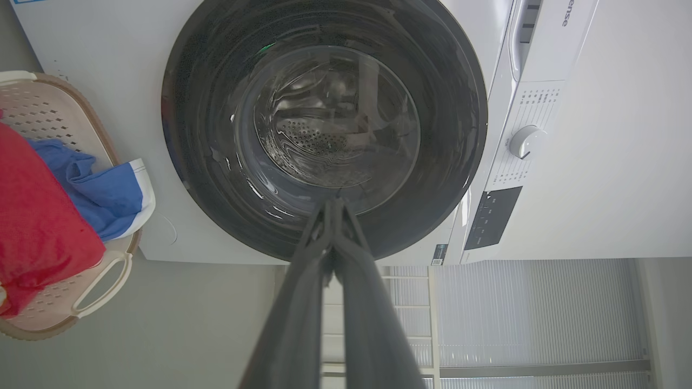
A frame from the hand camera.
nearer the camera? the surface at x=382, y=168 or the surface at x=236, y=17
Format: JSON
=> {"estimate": "surface at x=236, y=17"}
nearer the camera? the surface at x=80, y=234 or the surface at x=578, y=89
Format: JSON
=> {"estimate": "surface at x=80, y=234"}
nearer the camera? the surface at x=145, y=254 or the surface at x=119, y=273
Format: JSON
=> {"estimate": "surface at x=119, y=273"}
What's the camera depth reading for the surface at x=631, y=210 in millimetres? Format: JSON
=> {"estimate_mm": 576}
